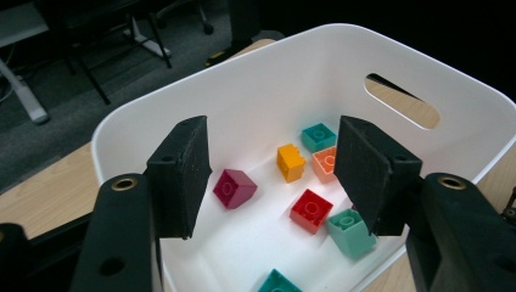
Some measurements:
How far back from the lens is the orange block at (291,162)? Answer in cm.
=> The orange block at (291,162) lies at roughly 29 cm from the camera.
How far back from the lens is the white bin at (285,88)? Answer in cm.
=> The white bin at (285,88) lies at roughly 29 cm from the camera.
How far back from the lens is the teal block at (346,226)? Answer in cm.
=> The teal block at (346,226) lies at roughly 25 cm from the camera.
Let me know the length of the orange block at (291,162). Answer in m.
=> The true length of the orange block at (291,162), not its pixel size, is 0.04 m.
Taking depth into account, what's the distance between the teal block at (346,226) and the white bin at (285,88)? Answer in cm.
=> The distance from the teal block at (346,226) to the white bin at (285,88) is 15 cm.
